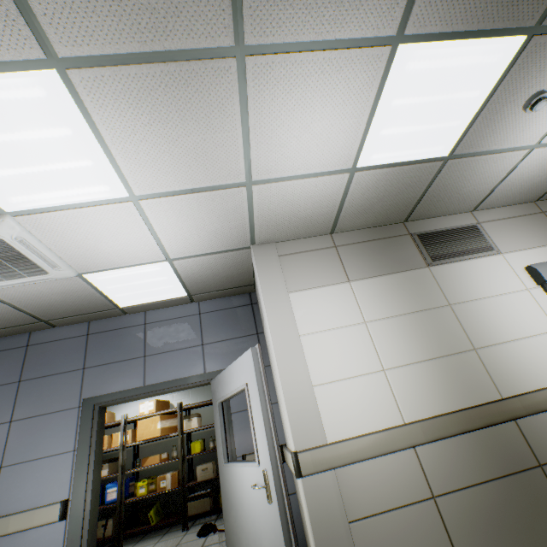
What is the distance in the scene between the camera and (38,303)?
3.43 metres

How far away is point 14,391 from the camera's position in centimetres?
363

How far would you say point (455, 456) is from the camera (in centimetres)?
234

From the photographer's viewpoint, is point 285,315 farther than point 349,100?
Yes

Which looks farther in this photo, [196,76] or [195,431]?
[195,431]

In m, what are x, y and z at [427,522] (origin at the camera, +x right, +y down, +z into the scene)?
(1.20, 1.94, 2.13)

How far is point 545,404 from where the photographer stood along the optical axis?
2.52m

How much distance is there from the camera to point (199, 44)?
1538 millimetres

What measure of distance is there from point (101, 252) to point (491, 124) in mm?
3946

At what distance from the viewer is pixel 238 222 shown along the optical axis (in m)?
2.90

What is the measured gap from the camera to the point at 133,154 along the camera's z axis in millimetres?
2008

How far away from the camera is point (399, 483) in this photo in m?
2.24

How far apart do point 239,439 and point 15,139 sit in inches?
142

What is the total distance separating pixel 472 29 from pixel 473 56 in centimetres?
20

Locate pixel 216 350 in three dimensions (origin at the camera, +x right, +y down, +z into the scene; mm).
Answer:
(-823, 1120, 3959)

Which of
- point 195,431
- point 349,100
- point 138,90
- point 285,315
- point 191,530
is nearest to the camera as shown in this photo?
point 138,90

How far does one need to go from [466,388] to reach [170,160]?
3333mm

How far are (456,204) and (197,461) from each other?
730cm

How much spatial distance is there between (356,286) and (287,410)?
1513 millimetres

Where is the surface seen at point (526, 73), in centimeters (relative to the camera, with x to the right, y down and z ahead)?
(195, -155, 211)

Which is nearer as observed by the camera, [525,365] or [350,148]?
[350,148]

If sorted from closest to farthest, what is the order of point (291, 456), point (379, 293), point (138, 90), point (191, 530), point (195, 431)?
point (138, 90)
point (291, 456)
point (379, 293)
point (191, 530)
point (195, 431)

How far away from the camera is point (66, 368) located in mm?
3785
